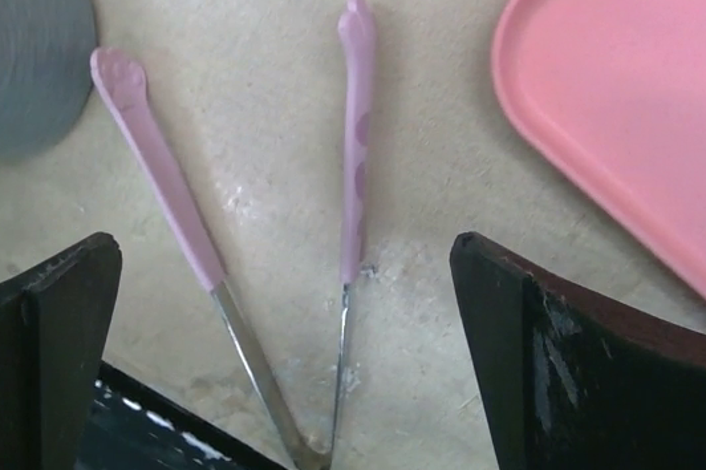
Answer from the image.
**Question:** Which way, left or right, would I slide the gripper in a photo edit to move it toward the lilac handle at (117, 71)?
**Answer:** left

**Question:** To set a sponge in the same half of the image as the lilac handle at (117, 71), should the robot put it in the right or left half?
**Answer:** left

